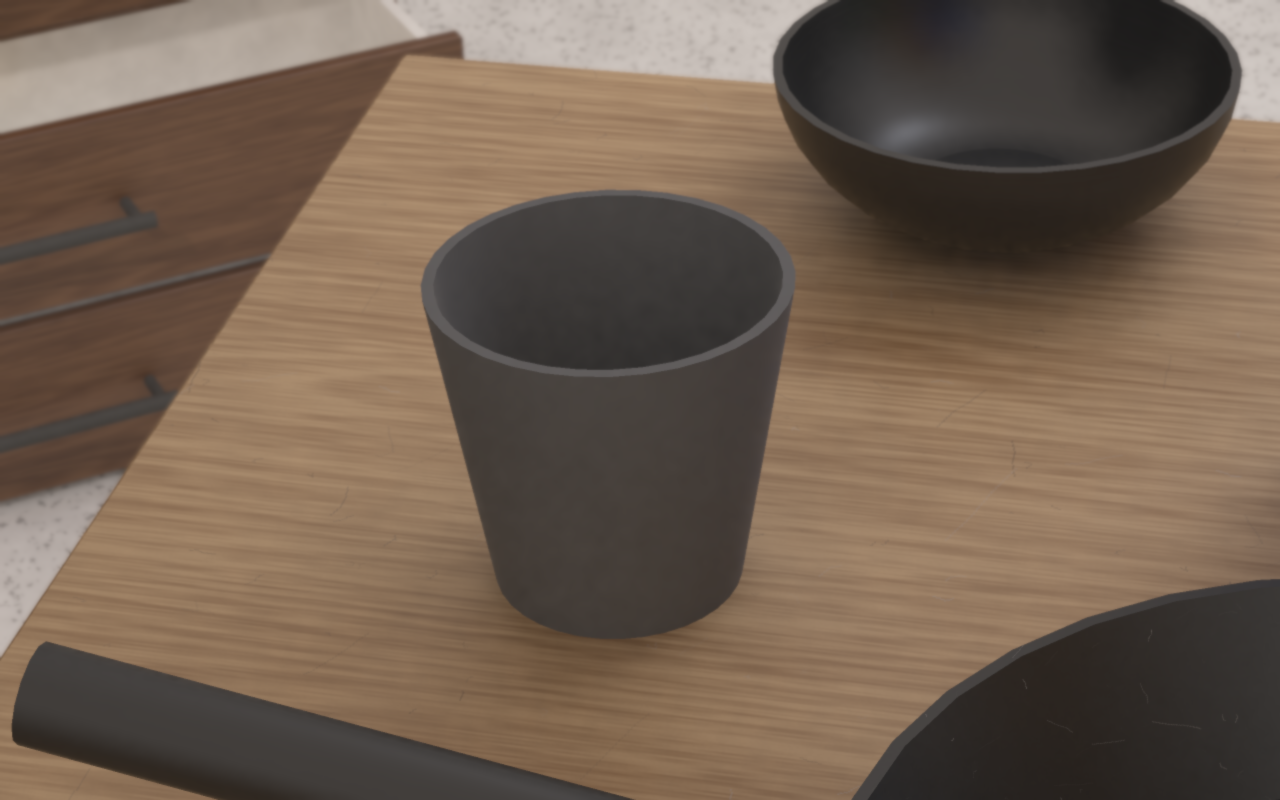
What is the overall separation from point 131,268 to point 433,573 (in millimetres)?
1210

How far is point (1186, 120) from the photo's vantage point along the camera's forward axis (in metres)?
0.923

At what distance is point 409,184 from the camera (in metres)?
0.949

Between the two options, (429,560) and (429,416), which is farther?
(429,416)

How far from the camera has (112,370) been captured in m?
1.973

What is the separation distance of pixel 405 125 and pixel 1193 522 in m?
0.320

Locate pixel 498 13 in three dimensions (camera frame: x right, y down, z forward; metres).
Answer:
(-0.121, -0.331, 2.612)

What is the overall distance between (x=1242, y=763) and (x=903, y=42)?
1.131 feet

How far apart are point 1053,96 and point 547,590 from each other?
0.301 m

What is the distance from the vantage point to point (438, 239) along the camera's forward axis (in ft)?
3.015

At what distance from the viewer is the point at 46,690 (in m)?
0.616

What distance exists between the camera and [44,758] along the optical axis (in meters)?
0.713

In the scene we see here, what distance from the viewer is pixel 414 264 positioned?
35.68 inches

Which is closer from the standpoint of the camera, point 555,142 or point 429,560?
point 429,560

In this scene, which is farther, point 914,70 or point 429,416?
point 914,70

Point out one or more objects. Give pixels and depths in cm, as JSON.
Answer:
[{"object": "cup", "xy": [619, 450], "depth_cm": 70.5}]

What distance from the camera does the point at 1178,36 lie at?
3.066 feet

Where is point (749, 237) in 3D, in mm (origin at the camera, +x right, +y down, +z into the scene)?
(27, -40, 748)
